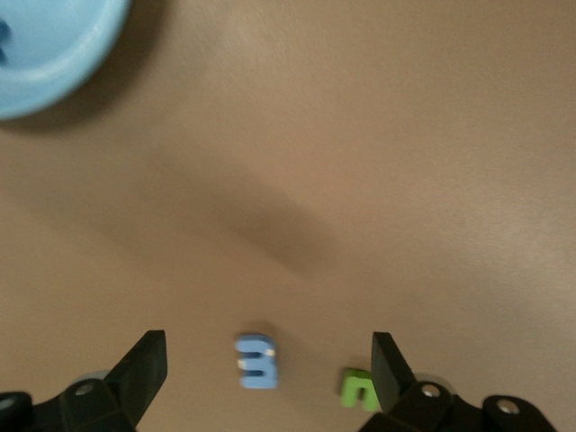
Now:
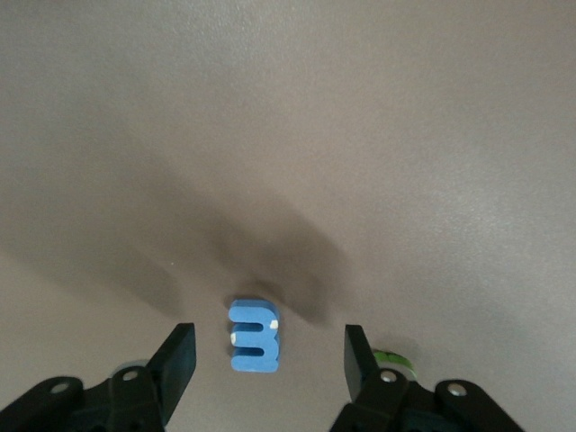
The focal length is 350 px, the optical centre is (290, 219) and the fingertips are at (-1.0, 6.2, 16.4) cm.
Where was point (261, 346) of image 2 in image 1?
[263, 369]
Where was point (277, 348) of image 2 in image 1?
[276, 370]
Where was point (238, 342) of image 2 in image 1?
[244, 366]
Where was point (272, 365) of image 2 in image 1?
[273, 383]
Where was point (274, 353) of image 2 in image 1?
[274, 374]
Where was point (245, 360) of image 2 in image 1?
[250, 380]
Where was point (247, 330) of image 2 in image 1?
[251, 358]
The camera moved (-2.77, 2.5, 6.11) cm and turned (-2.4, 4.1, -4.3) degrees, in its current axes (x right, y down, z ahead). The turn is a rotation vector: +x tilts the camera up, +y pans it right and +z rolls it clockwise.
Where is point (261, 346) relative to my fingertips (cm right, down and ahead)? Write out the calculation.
In image 1: (263, 369)
Lens distortion: small
Corrected for the turn = (263, 369) rotated by (2.4, -4.1, 4.3) degrees = (228, 350)
Parallax in x = 228 - 261 = -33 px
Pixels from centre = 228 - 290 = -62 px
Depth = (focal length · move right - pixels from centre · move ahead) / parallax = (350 · (-2.77) - (-62) · 6.11) / (-33) = (-969.5 - (-378.82)) / (-33) = -590.68 / (-33) = 17.9 cm
Right of the camera = (x - centre x) · depth / focal length = (261 - 290) · 17.9 / 350 = -1.5 cm
Down from the camera = (y - centre y) · depth / focal length = (346 - 219) · 17.9 / 350 = 6.5 cm
Offset = (right, down, depth) - fingertips = (-1.5, 6.5, 17.9) - (-1.0, 6.2, 16.4) = (-0.5, 0.3, 1.5) cm
Between the fingers? maybe
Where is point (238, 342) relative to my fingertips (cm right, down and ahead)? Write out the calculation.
In image 1: (244, 366)
Lens distortion: small
Corrected for the turn = (244, 366) rotated by (2.4, -4.1, 4.3) degrees = (209, 346)
Parallax in x = 209 - 238 = -29 px
Pixels from centre = 209 - 290 = -81 px
Depth = (focal length · move right - pixels from centre · move ahead) / parallax = (350 · (-2.77) - (-81) · 6.11) / (-29) = (-969.5 - (-494.91)) / (-29) = -474.59 / (-29) = 16.4 cm
Right of the camera = (x - centre x) · depth / focal length = (238 - 290) · 16.4 / 350 = -2.4 cm
Down from the camera = (y - centre y) · depth / focal length = (342 - 219) · 16.4 / 350 = 5.8 cm
Offset = (right, down, depth) - fingertips = (-2.4, 5.8, 16.4) - (-1.0, 6.2, 16.4) = (-1.4, -0.4, 0.0) cm
Between the fingers? yes
